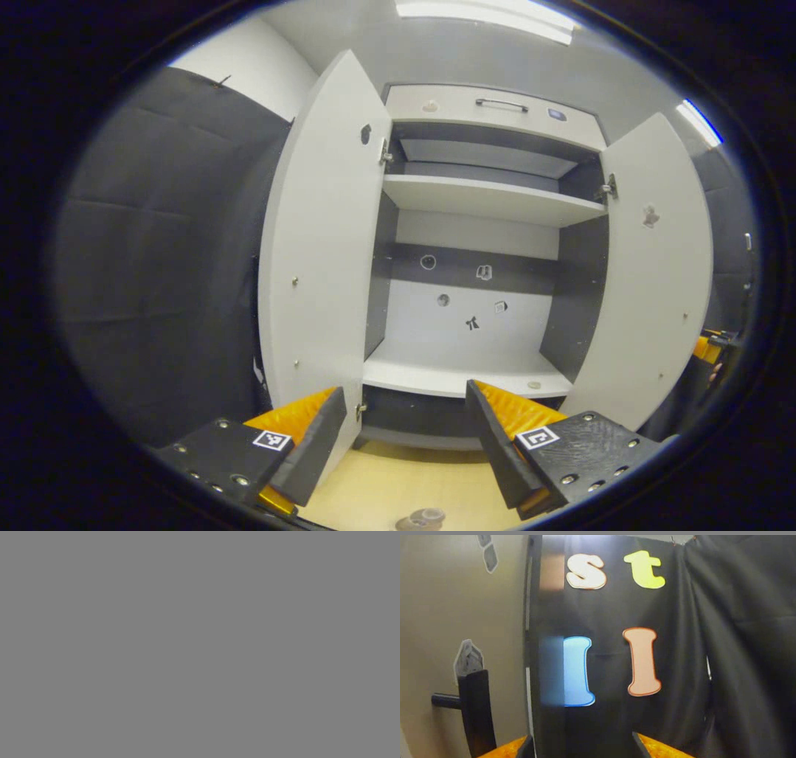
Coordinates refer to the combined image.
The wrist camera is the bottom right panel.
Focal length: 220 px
Q: distance between the point at column 514, row 653 and the point at column 641, row 582? Give it in centimeters. Use a full sentence. -> As the crow flies, the point at column 514, row 653 to the point at column 641, row 582 is 86.9 centimetres.
What's the distance to the point at column 514, row 653 from the camera position? Give it in centimeters. Use a full sentence. -> Along the camera's viewing axis, the point at column 514, row 653 is 25.6 centimetres out.
Find which of the point at column 641, row 582 and the point at column 593, row 618 lies farther from the camera. Use a full sentence. -> Measured from the camera, the farther of the point at column 641, row 582 and the point at column 593, row 618 is the point at column 641, row 582.
At what distance from the camera does the point at column 532, row 719 appear? Give it in centimeters. Use a full sentence. -> The point at column 532, row 719 sits 29.4 centimetres from the camera.
Give the depth of the point at column 525, row 550 relative to the camera. Give it in centimeters. Use a full sentence. -> From where the picture was taken, the point at column 525, row 550 is about 28.0 centimetres away.
